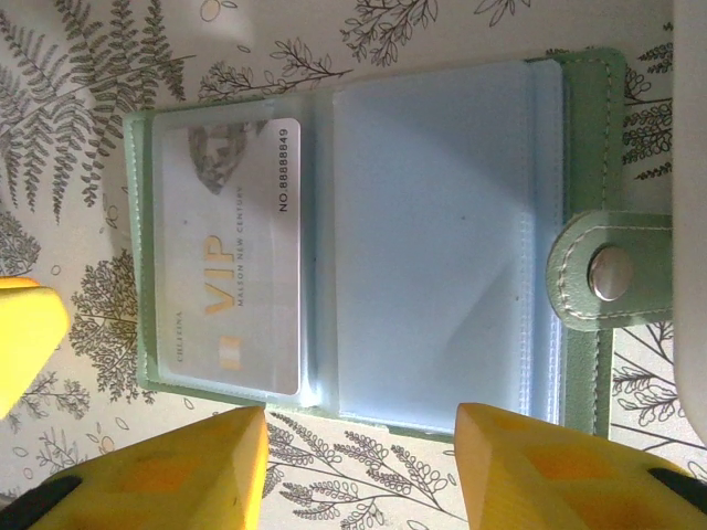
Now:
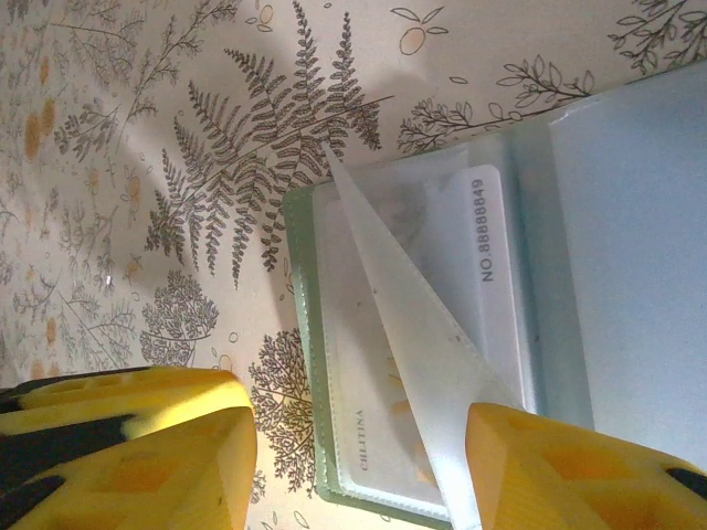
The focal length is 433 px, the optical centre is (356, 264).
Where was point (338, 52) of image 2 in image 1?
[150, 8]
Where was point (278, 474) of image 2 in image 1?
[101, 388]
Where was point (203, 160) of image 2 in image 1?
[19, 96]
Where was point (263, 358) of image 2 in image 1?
[85, 286]
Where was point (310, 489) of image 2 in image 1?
[129, 396]
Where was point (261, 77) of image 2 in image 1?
[77, 20]
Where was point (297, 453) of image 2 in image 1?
[117, 367]
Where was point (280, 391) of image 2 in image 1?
[101, 314]
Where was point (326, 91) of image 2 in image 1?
[139, 43]
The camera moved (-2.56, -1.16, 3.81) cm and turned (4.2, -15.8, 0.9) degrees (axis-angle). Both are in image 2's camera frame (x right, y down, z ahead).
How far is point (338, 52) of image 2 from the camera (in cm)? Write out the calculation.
In image 1: (150, 8)
Lens distortion: small
Without the rotation = (150, 8) rotated by (-4.2, 15.8, -0.9) degrees = (284, 70)
Parallax in x = 284 − 338 = -54 px
Pixels from centre = 284 − 356 = -72 px
Depth = (focal length × move right − pixels from centre × move ahead) ÷ parallax = (433 × (-2.56) − (-72) × 3.81) ÷ (-54) = (-1108.48 − (-274.32)) ÷ (-54) = -834.16 ÷ (-54) = 15.4 cm
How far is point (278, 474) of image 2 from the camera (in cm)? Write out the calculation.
In image 1: (101, 388)
Lens distortion: small
Without the rotation = (101, 388) rotated by (-4.2, 15.8, -0.9) degrees = (241, 410)
Parallax in y = 410 − 474 = -64 px
Pixels from centre = 410 − 264 = 146 px
Depth = (focal length × move down − pixels from centre × move ahead) ÷ parallax = (433 × (-1.16) − 146 × 3.81) ÷ (-64) = (-502.28 − 556.26) ÷ (-64) = -1058.54 ÷ (-64) = 16.5 cm
